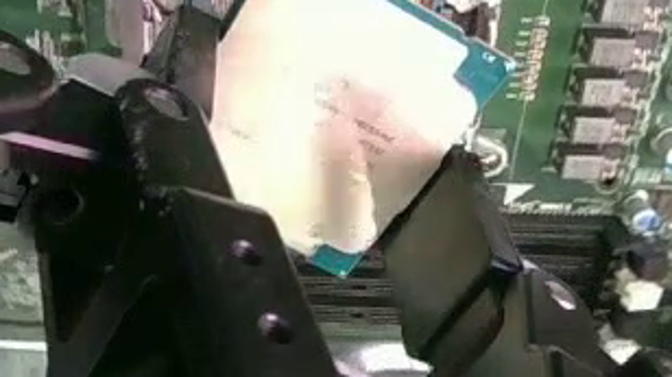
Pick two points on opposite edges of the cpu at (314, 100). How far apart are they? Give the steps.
Actual size: about 4.2 cm
Edge pixels: (219, 40), (431, 174)
Apparent size = sqrt((431 - 219)^2 + (174 - 40)^2) = 251 px
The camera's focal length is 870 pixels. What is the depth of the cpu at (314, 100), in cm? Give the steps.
Distance = focal length * actual size / apparent size = 870 * 4.2 / 251 = 14.6 cm
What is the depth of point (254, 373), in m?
0.071
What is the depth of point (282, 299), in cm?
8.2
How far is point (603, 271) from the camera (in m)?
0.226
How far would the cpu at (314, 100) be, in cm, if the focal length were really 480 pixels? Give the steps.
Distance = focal length * actual size / apparent size = 480 * 4.2 / 251 = 8.0 cm
